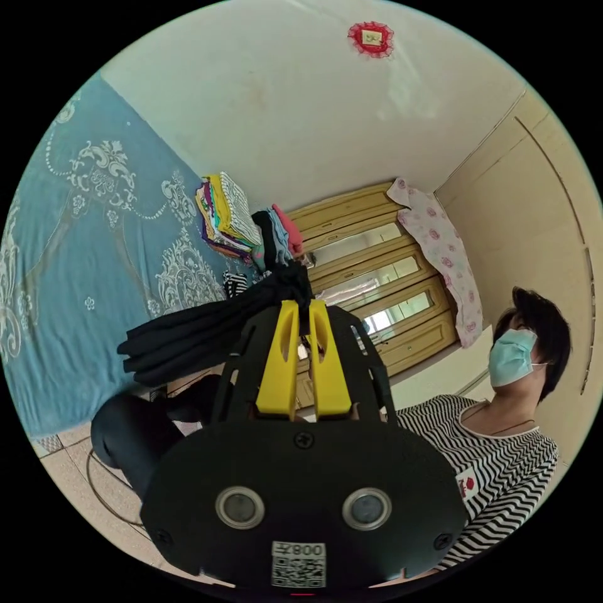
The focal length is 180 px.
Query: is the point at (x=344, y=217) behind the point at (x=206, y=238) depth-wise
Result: Yes.
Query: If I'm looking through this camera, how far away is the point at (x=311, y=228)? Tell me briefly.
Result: Close to 2.17m.
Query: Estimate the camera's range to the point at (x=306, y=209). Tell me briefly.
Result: 2.20m from the camera.
